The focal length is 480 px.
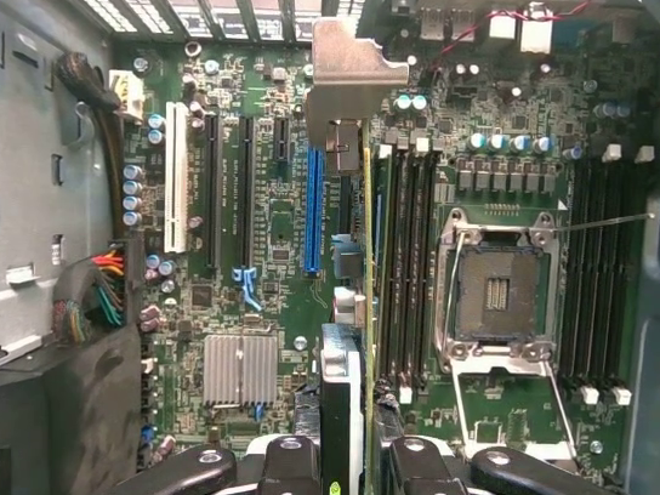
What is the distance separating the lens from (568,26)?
28.1 cm

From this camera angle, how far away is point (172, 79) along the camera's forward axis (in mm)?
283

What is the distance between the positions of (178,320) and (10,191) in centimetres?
12.8

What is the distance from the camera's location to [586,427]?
30.8 cm

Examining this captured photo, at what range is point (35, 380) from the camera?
0.172m

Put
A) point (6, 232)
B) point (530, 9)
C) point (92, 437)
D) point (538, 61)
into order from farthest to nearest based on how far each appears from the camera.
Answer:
1. point (538, 61)
2. point (530, 9)
3. point (92, 437)
4. point (6, 232)

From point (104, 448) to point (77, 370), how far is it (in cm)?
5.2

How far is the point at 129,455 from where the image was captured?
0.256 meters

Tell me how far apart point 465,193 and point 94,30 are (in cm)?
23.1

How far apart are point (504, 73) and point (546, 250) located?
11.1 centimetres

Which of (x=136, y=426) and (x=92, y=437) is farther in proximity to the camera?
(x=136, y=426)

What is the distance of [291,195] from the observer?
29.1 cm

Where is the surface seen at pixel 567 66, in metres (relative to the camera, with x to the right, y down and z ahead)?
(0.144, -0.110, 0.293)

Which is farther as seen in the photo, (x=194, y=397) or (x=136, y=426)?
(x=194, y=397)

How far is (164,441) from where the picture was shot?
0.292 m

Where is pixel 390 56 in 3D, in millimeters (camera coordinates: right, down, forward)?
(36, -114, 289)

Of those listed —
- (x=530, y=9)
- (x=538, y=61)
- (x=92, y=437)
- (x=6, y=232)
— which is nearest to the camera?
(x=6, y=232)

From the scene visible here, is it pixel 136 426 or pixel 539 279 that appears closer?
pixel 136 426

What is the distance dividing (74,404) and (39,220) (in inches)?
3.30

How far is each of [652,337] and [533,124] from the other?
0.490ft

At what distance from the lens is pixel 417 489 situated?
8.7cm

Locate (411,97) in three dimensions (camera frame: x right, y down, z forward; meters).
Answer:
(0.049, -0.090, 0.289)

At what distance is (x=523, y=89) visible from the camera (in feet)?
0.960
